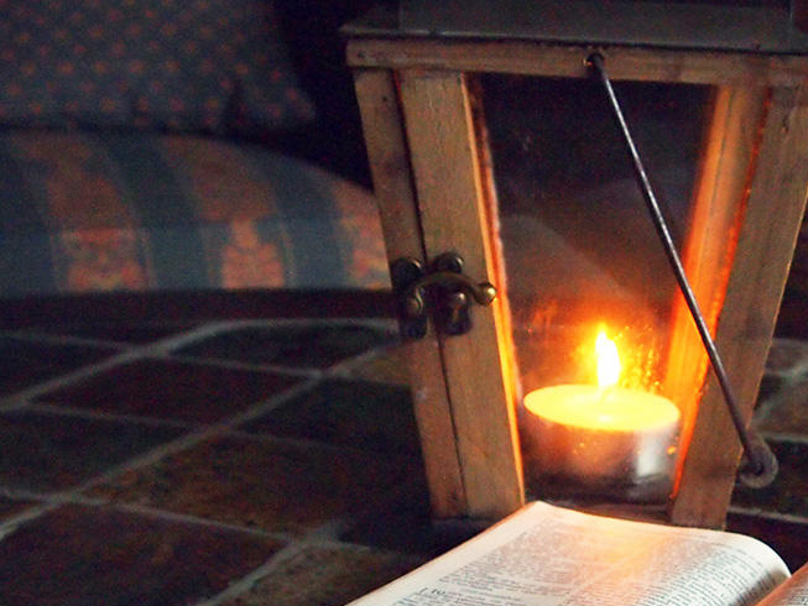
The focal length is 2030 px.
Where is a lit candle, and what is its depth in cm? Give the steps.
Pixel: (601, 432)
Opposite edges: (524, 407), (674, 455)
Size in pixels = √((674 − 524)² + (455 − 407)²) = 157 px
Physical size ≈ 5.9 cm
Distance = focal length × physical size / size in pixels = 2030 × 5.9 / 157 = 76.3 cm
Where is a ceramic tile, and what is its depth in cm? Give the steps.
Pixel: (264, 482)
Opposite edges: (94, 491), (421, 476)
Size in pixels = √((421 − 94)² + (491 − 476)²) = 327 px
Physical size ≈ 13.0 cm
Distance = focal length × physical size / size in pixels = 2030 × 13.0 / 327 = 80.7 cm
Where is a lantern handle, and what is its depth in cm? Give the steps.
Pixel: (747, 438)
Opposite edges: (590, 52), (765, 485)
Size in pixels = √((765 − 590)² + (485 − 52)²) = 467 px
Physical size ≈ 17.0 cm
Distance = focal length × physical size / size in pixels = 2030 × 17.0 / 467 = 73.9 cm
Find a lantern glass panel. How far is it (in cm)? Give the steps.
Pixel: (594, 280)
Opposite edges: (583, 81), (606, 499)
Size in pixels = √((606 − 583)² + (499 − 81)²) = 419 px
Physical size ≈ 15.1 cm
Distance = focal length × physical size / size in pixels = 2030 × 15.1 / 419 = 73.2 cm
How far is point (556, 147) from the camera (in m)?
0.718
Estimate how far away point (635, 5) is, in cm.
70.1
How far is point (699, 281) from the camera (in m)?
0.734
